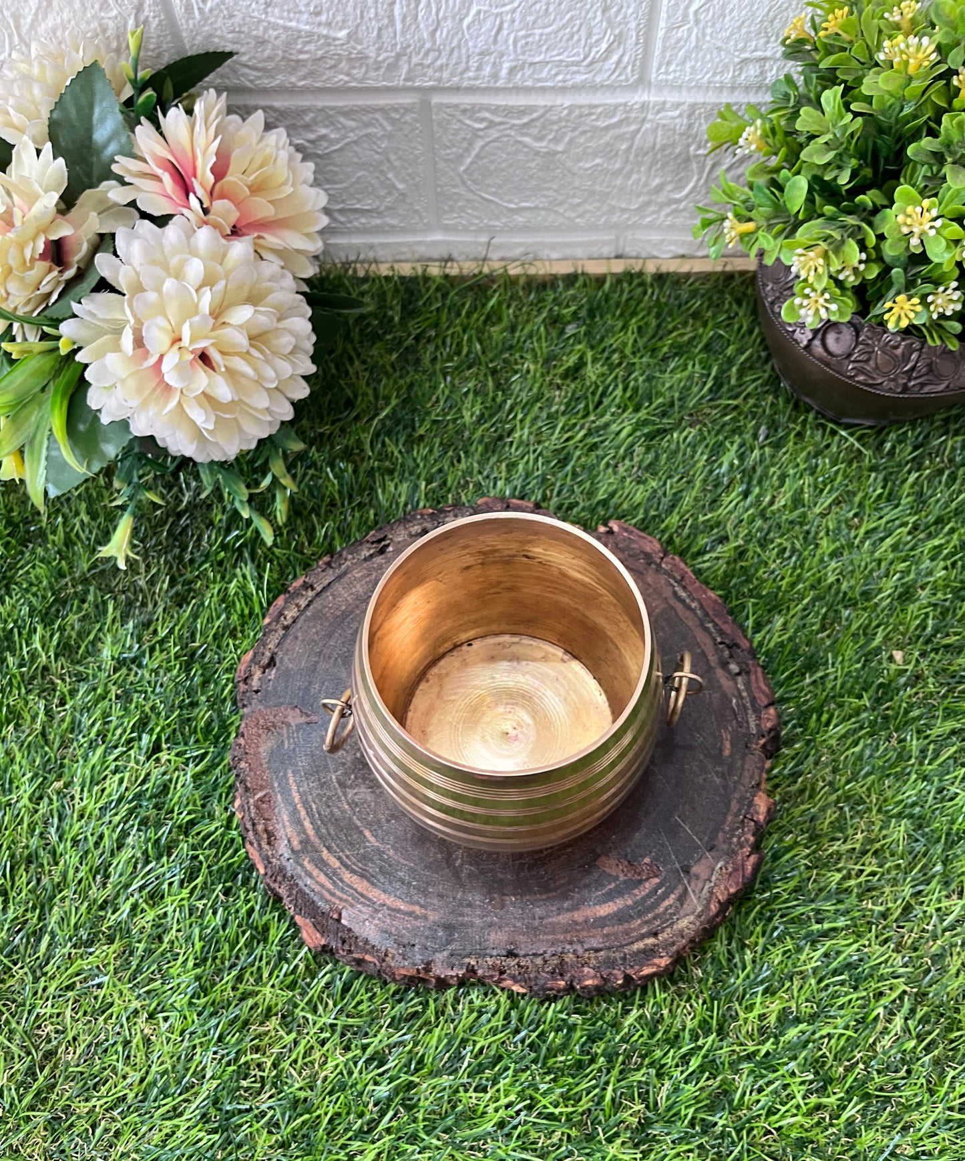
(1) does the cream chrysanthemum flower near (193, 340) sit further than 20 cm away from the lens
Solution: Yes.
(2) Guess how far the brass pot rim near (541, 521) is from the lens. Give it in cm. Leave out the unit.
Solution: 53.7
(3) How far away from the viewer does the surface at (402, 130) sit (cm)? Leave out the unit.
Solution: 65.2
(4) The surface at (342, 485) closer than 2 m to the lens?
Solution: Yes.
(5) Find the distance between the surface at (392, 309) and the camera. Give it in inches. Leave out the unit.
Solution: 27.4
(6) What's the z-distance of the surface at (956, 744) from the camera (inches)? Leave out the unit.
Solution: 23.9
